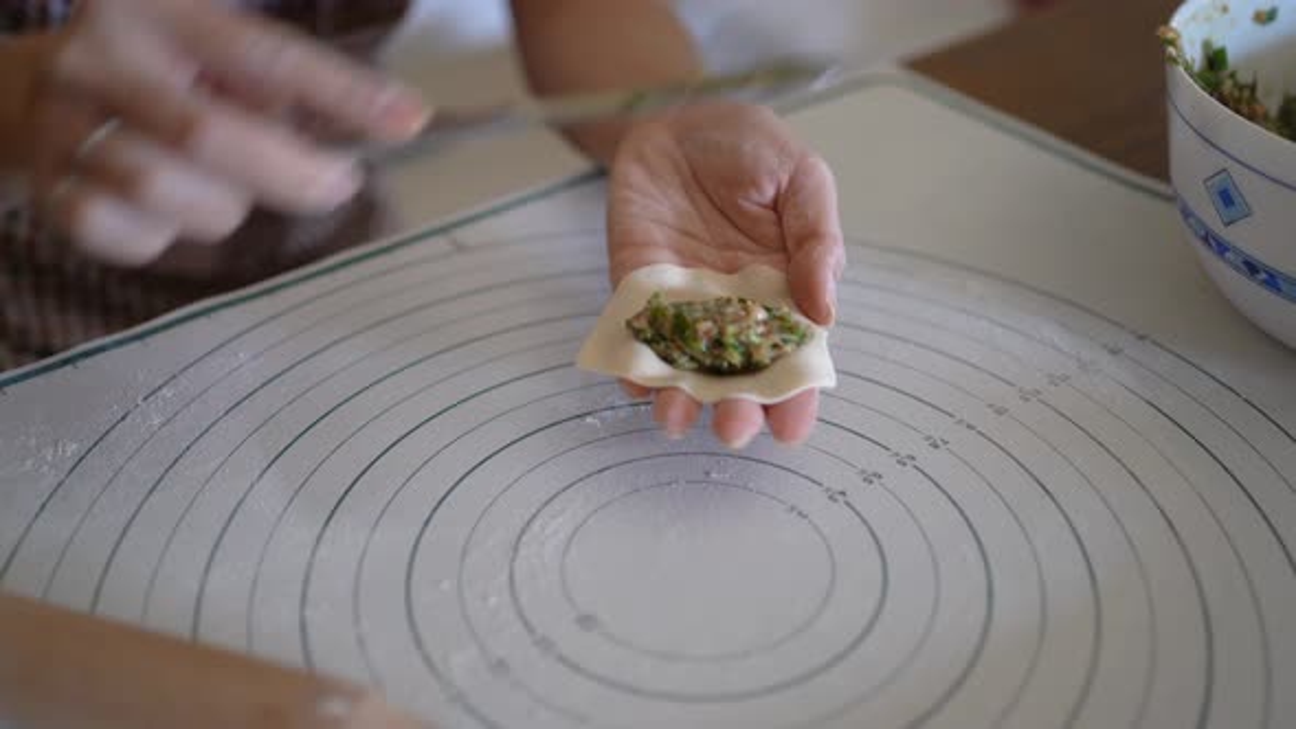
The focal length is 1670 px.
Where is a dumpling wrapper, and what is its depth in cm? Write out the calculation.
Position in the image: (704, 387)
Edge pixels: (596, 323), (831, 356)
Span in pixels = sqrt((831 - 596)^2 + (356 - 323)^2) = 237 px
Physical span ≈ 9.0 cm
Distance = focal length * physical span / span in pixels = 1670 * 9.0 / 237 = 63.4 cm
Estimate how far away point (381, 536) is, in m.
0.593
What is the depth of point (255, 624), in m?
0.564
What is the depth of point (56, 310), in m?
0.784
